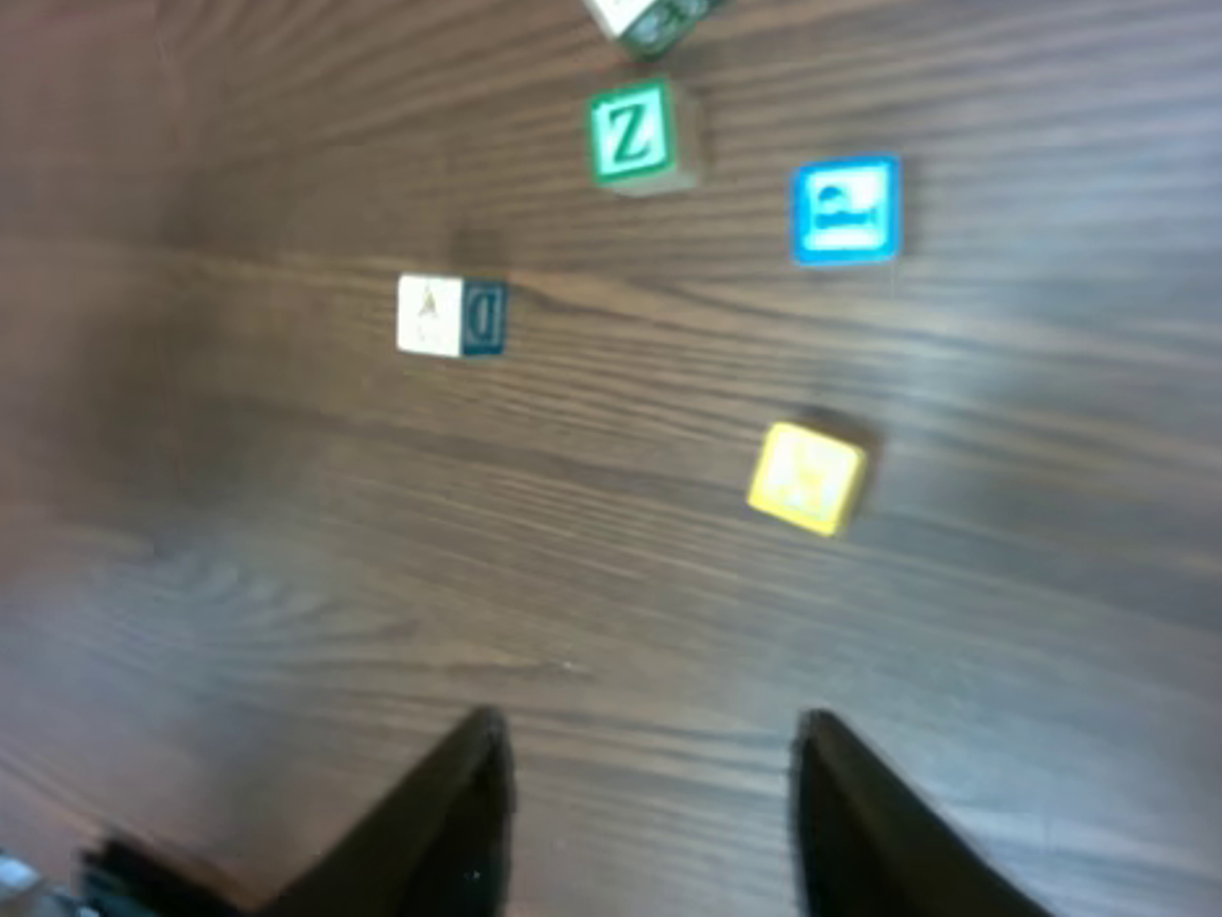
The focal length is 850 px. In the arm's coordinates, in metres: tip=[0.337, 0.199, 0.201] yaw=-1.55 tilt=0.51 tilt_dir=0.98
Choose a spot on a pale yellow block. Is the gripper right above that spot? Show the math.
Pale yellow block: at (806, 483)
Going straight down, the gripper lands at: (909, 469)
Offset right in the picture ≈ -0.028 m
Offset up in the picture ≈ -0.002 m
Picture right, in the arm's axes = (cos(yaw), sin(yaw)) = (cos(-1.55), sin(-1.55)) = (0.021, -1.000)
Picture up, in the arm's axes = (-sin(yaw), cos(yaw)) = (1.000, 0.021)
Move = offset right * picture right + offset up * picture up = -0.028 * (0.021, -1.000) + (-0.002) * (1.000, 0.021) = (-0.003, 0.028) m
Target = tip + move = (0.337, 0.199) + (-0.003, 0.028) = (0.334, 0.227) m
Length of the move = sqrt((-0.003)^2 + 0.028^2) = 0.028 m
Lined up (within 0.02 m)? 0.028 >= 0.02, so no
